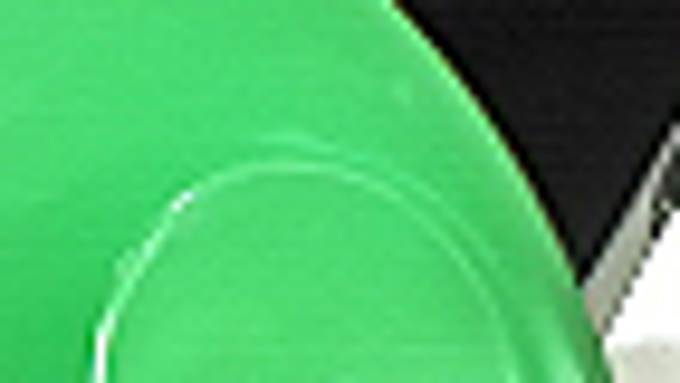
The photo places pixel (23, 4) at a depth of 0.17 m.
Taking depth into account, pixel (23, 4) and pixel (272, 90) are 0.05 m apart.
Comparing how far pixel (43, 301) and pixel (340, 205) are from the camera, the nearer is pixel (340, 205).
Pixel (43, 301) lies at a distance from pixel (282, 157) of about 0.07 m.
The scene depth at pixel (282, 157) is 0.18 m.
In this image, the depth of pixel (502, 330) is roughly 0.15 m.
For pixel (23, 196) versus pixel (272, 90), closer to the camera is pixel (272, 90).
